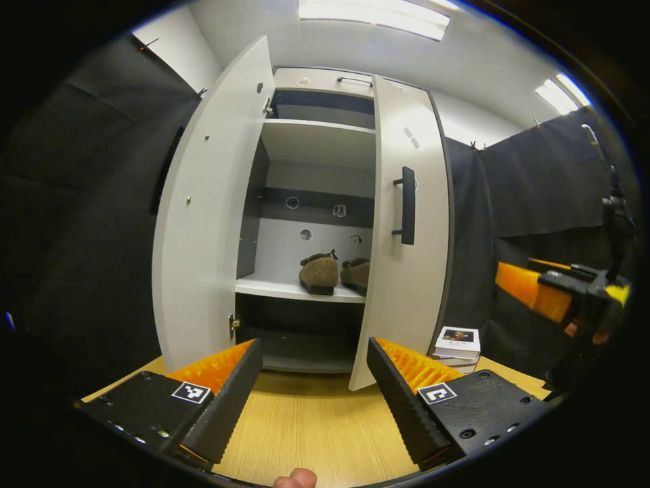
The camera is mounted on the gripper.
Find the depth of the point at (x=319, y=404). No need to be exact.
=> 38 cm
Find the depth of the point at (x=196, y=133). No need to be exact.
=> 18 cm
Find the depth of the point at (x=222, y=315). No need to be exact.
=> 35 cm
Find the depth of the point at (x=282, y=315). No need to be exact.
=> 68 cm
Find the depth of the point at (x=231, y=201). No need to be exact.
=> 36 cm
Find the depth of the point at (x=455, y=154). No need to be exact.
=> 87 cm
